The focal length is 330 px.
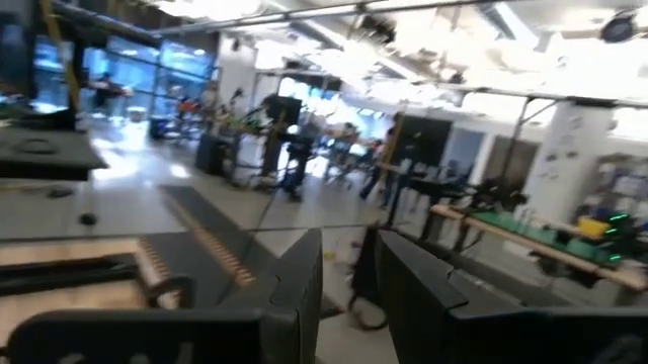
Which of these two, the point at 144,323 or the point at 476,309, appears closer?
the point at 144,323

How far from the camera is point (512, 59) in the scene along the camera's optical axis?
3.942 metres

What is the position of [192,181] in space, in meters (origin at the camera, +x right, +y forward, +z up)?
(-1.775, 4.538, 0.029)

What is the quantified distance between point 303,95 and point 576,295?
4.001m

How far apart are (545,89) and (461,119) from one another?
36.72 inches

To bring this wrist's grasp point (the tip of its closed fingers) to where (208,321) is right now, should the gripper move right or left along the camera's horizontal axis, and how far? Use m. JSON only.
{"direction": "left", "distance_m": 0.023}

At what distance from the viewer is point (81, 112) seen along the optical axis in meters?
1.189

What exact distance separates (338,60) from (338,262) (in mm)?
3079

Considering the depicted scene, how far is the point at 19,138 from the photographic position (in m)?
0.954

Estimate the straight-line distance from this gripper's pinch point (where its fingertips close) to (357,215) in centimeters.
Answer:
467.8

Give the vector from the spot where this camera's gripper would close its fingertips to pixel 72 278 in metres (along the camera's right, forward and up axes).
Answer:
(-0.479, 0.505, -0.160)

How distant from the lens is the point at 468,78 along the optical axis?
14.068ft

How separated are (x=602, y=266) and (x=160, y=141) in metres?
5.547

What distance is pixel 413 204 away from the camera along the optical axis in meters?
3.607

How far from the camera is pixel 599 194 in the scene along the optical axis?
3119 millimetres

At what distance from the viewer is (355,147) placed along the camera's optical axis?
493.3 centimetres

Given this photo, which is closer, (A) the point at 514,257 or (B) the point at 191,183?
(A) the point at 514,257

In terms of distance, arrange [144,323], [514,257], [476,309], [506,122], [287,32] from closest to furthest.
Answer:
[144,323] → [476,309] → [514,257] → [506,122] → [287,32]

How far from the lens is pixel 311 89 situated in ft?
16.168

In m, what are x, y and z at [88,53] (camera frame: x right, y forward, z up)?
(-0.839, 1.177, 0.470)

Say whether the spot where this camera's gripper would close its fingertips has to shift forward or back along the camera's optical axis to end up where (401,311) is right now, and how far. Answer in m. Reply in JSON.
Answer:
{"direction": "back", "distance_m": 0.026}

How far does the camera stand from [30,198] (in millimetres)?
2831

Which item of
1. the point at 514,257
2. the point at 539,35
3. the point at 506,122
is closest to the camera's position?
the point at 514,257

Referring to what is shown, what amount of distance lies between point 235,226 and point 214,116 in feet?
7.822

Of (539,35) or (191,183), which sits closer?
(539,35)

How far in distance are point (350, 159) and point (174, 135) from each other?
2.807 m

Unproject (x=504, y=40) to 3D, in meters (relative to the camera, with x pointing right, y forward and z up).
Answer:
(2.088, 3.737, 1.631)
